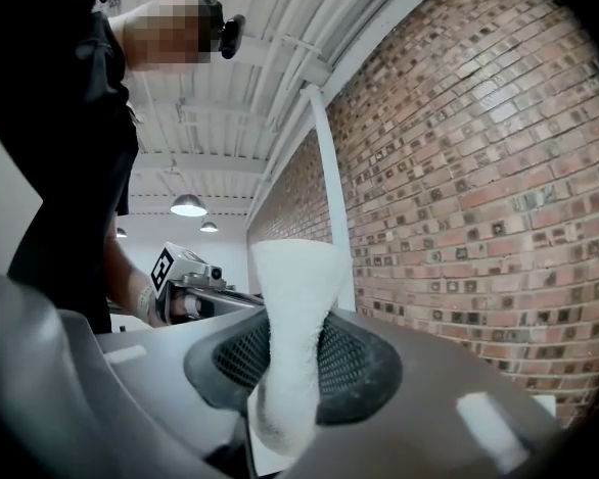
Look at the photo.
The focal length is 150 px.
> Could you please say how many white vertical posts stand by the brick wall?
There is one white post by the brick wall.
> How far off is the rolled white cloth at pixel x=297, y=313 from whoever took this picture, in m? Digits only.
0.09
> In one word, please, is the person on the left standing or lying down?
Standing
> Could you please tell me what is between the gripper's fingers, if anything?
A white, rough-textured object
